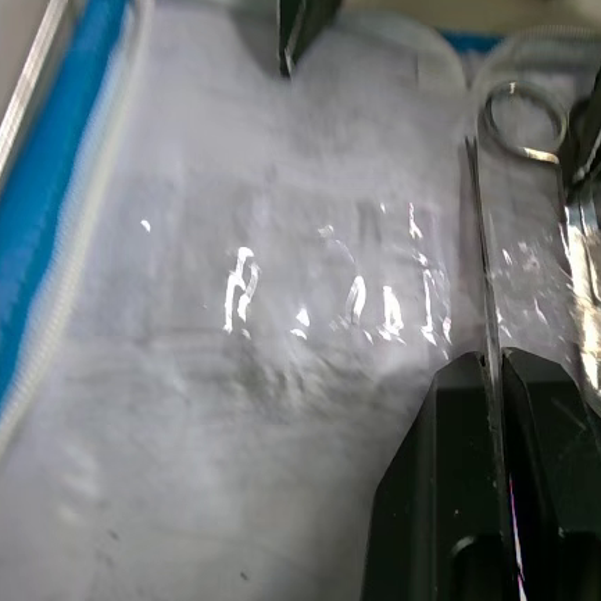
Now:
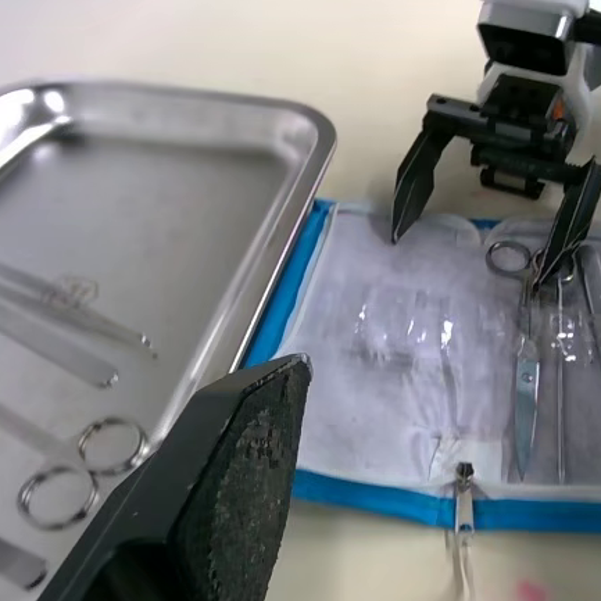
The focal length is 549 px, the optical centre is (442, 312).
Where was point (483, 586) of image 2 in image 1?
out of view
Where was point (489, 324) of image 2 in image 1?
[512, 272]
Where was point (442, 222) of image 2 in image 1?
[384, 34]
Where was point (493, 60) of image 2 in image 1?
out of view
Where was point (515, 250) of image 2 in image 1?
[531, 102]
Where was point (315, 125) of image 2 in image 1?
out of view
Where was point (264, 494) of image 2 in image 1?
on the gripper
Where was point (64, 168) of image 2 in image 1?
out of view
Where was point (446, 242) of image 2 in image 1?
[400, 81]
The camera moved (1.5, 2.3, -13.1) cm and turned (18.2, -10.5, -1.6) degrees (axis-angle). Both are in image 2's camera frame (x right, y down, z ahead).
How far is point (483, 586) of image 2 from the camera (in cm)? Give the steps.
Same point in image 1: out of view, so can't triangulate
Depth ≈ 17.4 cm
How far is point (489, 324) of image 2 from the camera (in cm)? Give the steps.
Same point in image 1: (512, 272)
Lens distortion: small
Corrected for the turn = (512, 272) rotated by (-18.2, 10.5, 1.6) degrees = (621, 455)
Shift in x = 621 - 489 = 132 px
Pixels from centre = 621 - 442 = 179 px
Depth = (focal length · move right - pixels from centre · move ahead) / shift = (549 · 1.5 - 179 · (-13.1)) / 132 = (823.5 - (-2344.9)) / 132 = 3168.4 / 132 = 24.0 cm
